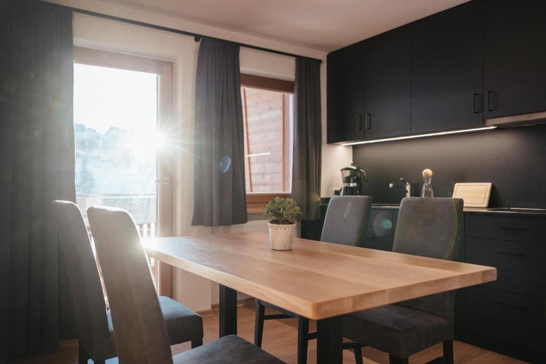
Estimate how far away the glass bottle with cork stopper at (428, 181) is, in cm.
368.1
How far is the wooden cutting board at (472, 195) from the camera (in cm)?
340.2
